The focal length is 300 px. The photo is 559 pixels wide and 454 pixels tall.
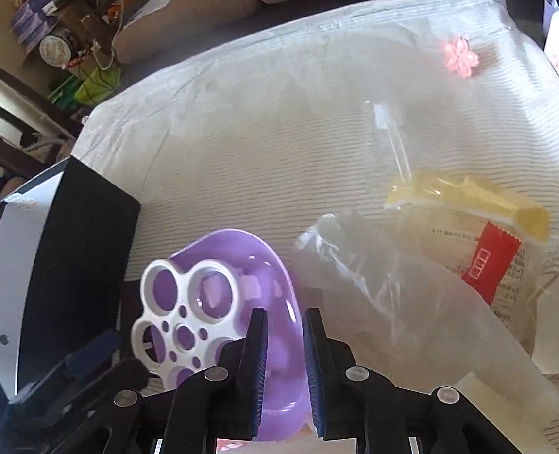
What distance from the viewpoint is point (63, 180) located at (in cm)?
24.1

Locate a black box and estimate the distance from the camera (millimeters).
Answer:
(60,265), 233 millimeters

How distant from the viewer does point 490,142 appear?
0.692 ft

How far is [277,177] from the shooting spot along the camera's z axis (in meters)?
0.283

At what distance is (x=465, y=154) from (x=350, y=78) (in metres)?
0.156

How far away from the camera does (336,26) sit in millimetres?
340

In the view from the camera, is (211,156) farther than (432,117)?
Yes

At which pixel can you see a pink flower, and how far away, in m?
(461, 54), 0.233 m

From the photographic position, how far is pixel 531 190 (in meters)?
0.181

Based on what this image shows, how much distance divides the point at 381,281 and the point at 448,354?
0.177 ft

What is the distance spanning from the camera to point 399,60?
284 millimetres

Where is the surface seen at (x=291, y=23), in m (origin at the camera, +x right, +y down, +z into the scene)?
(0.017, -0.305, 0.370)

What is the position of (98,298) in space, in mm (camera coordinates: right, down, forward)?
(-197, 77, 274)

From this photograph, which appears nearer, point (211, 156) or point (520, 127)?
point (520, 127)

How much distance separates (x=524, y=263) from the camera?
0.129 meters

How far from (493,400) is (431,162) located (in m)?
0.192

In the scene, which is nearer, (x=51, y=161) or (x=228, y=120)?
(x=228, y=120)

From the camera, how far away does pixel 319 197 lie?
10.12 inches

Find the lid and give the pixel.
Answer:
[187, 318]

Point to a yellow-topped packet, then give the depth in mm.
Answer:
(468, 216), 152 mm

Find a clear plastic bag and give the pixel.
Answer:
(386, 299)

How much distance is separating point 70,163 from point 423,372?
0.348 meters

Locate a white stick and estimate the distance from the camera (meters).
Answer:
[400, 156], 0.241 meters
